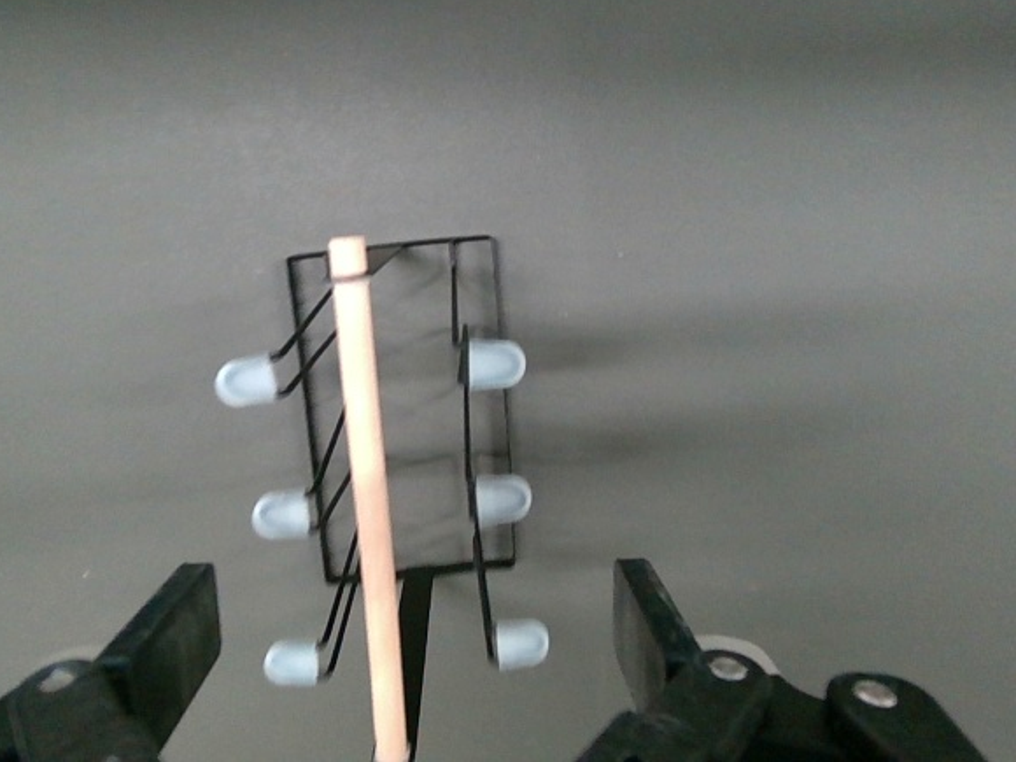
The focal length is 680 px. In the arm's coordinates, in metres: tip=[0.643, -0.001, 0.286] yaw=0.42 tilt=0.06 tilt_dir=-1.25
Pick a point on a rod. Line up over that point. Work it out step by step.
Rod: at (363, 484)
Where the gripper would land: (448, 377)
Gap right in the picture ≈ -0.027 m
Gap up in the picture ≈ -0.003 m
Picture right, in the arm's axes = (cos(yaw), sin(yaw)) = (cos(0.42), sin(0.42)) = (0.913, 0.408)
Picture up, in the arm's axes = (-sin(yaw), cos(yaw)) = (-0.408, 0.913)
Move = gap right × picture right + gap up × picture up = -0.027 × (0.913, 0.408) + (-0.003) × (-0.408, 0.913) = (-0.023, -0.014) m
New position = tip + move = (0.643, -0.001) + (-0.023, -0.014) = (0.620, -0.015) m
Length of the move = √((-0.023)² + (-0.014)²) = 0.027 m
Lined up to begin with (within 0.02 m)? 0.027 ≥ 0.02, so no
